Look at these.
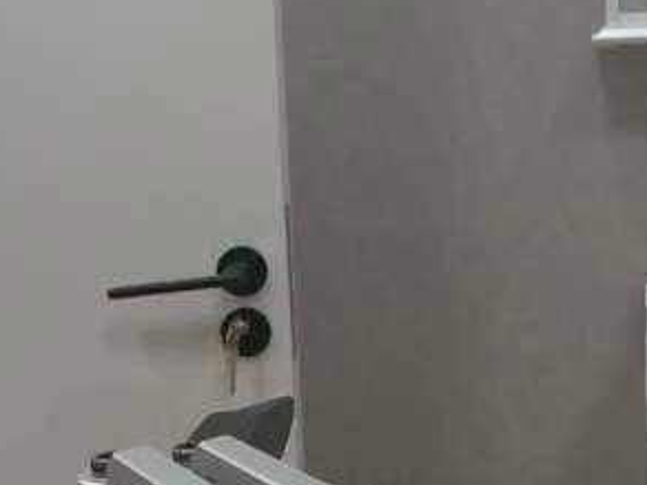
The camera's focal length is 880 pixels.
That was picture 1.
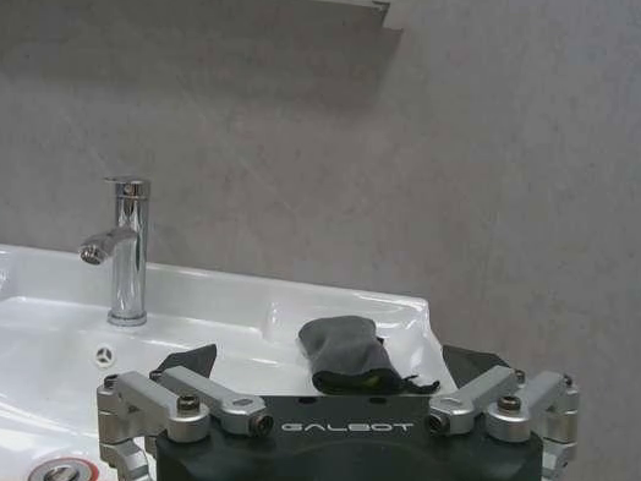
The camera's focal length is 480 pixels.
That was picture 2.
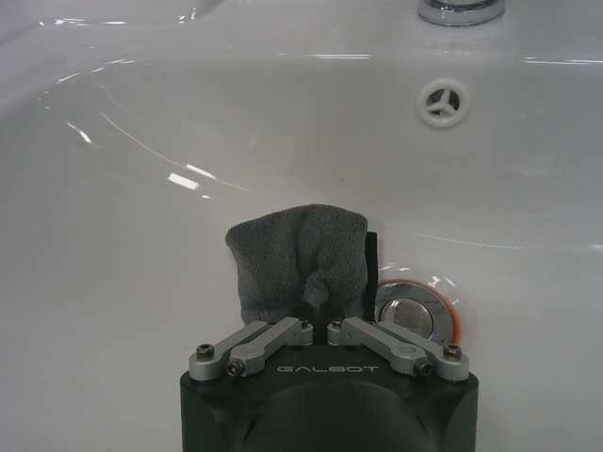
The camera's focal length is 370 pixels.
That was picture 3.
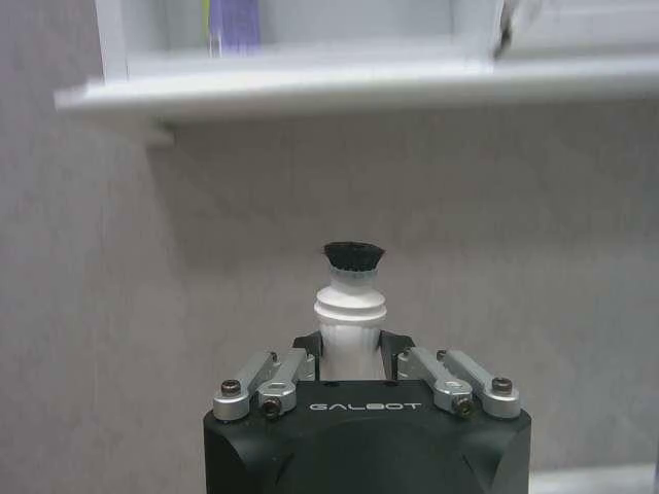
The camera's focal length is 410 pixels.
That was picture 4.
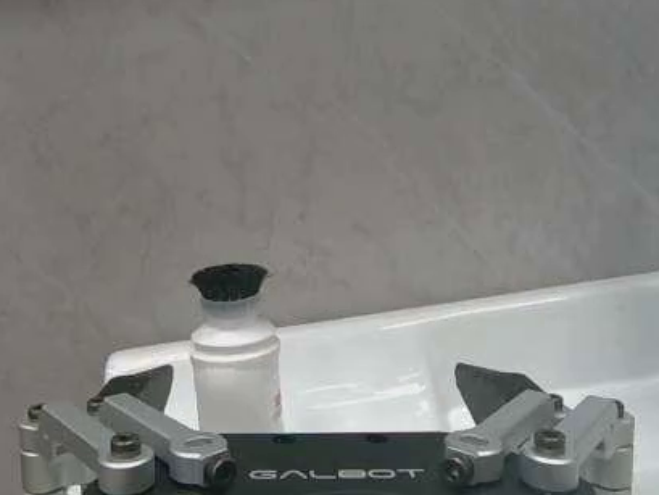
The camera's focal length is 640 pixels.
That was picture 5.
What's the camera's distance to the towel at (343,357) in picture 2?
About 1.6 ft

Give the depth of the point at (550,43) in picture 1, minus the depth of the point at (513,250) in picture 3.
3.4 ft

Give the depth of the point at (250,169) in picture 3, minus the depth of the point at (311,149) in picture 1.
-3.8 ft

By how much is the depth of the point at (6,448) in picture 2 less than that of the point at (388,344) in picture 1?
3.1 ft

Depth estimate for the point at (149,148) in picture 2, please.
About 2.1 ft

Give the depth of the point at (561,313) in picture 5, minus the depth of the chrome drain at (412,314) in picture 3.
0.7 ft

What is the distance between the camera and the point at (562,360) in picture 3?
About 0.7 ft

